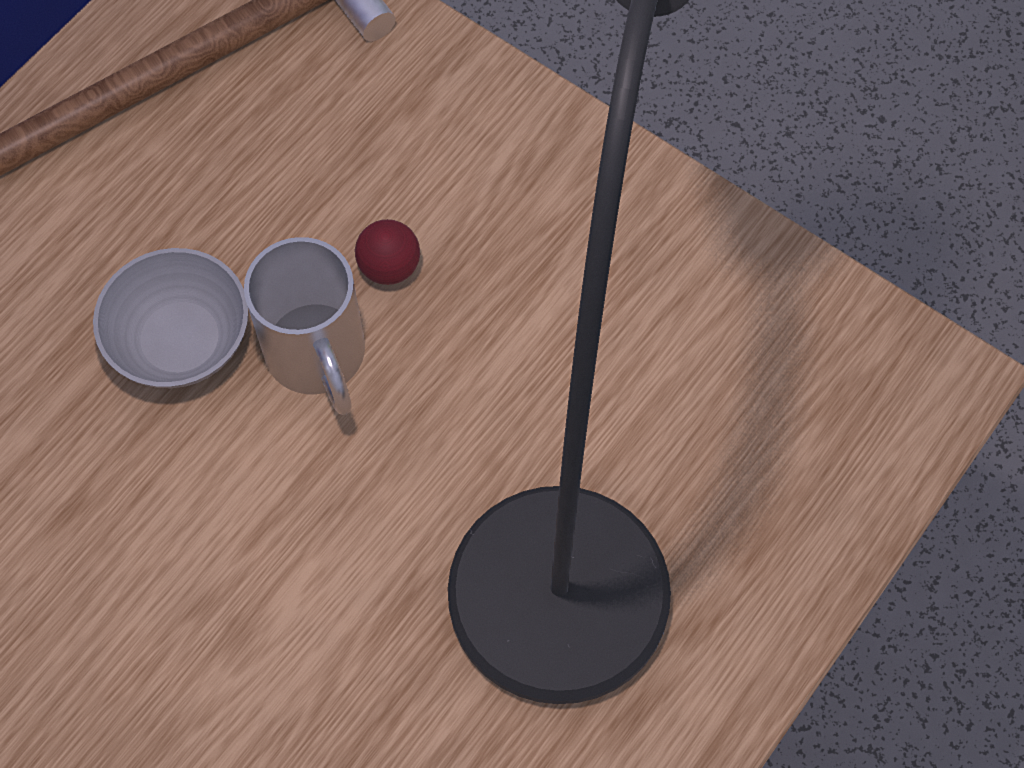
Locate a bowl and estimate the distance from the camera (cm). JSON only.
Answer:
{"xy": [170, 318], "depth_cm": 109.1}

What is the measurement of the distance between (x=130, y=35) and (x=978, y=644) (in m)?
1.01

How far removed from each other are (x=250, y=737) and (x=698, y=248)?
0.43 meters

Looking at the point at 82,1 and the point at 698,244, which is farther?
the point at 82,1

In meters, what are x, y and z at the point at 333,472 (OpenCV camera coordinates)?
(-0.113, 0.056, 1.052)

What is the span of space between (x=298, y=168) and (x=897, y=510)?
46.0cm

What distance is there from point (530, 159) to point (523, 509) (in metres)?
0.26

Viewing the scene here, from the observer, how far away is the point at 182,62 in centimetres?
115.3

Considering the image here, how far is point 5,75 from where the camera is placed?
1.42 metres

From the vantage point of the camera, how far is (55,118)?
1130 mm

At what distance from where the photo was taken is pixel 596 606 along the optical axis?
1.00m

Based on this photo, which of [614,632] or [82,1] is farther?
[82,1]

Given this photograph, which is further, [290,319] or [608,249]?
[290,319]

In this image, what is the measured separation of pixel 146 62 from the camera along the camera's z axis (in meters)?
1.15

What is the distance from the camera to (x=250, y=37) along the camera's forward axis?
1.17 meters

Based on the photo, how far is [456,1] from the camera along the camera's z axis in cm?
197.1

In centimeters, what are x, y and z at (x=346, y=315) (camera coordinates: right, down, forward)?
(-10.0, -4.1, 100.7)

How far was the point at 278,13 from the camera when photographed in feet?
3.84
